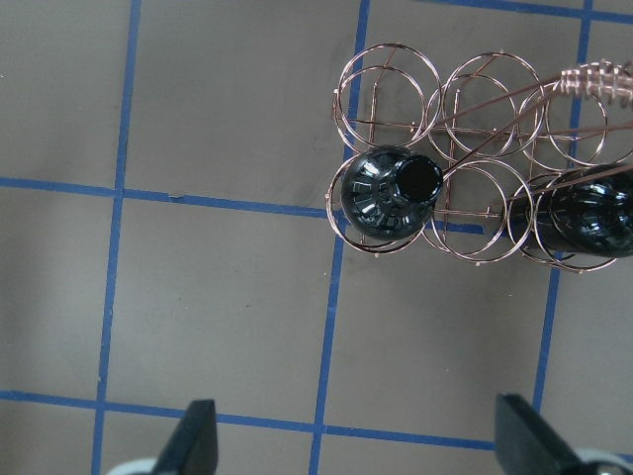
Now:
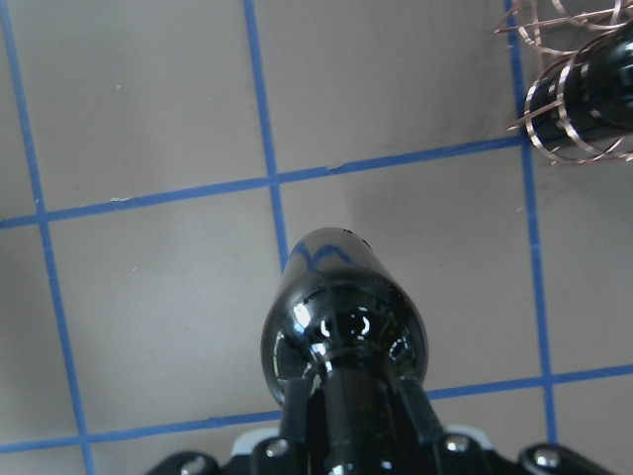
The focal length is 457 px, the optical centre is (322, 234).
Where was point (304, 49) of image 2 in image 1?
[172, 88]
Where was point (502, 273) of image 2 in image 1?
[299, 325]
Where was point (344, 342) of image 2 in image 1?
moved
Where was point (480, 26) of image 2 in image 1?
[326, 108]
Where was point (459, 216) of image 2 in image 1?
[272, 266]
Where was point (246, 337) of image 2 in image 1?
[62, 326]
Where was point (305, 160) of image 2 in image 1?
[150, 184]
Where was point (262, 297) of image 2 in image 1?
[84, 294]
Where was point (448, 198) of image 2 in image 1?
[267, 248]
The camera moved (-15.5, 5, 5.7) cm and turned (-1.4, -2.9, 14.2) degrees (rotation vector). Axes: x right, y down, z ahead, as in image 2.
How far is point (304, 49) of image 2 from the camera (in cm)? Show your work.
Same point in image 1: (172, 88)
Lens distortion: small
With the camera's turn undone = (172, 88) rotated by (1.4, 2.9, -14.2) degrees = (164, 116)
Disparity in x = 164 - 304 = -140 px
Pixels from centre = 164 - 322 = -158 px
Depth = (focal length · move right - pixels from centre · move ahead) / disparity = (457 · (-15.5) - (-158) · 5.7) / (-140) = (-7083.5 - (-900.6)) / (-140) = -6182.9 / (-140) = 44.2 cm
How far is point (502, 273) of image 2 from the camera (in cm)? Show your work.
Same point in image 1: (299, 325)
Lens distortion: small
With the camera's turn undone = (299, 325) rotated by (1.4, 2.9, -14.2) degrees = (344, 314)
Disparity in x = 344 - 502 = -158 px
Pixels from centre = 344 - 322 = 22 px
Depth = (focal length · move right - pixels from centre · move ahead) / disparity = (457 · (-15.5) - 22 · 5.7) / (-158) = (-7083.5 - 125.4) / (-158) = -7208.9 / (-158) = 45.6 cm
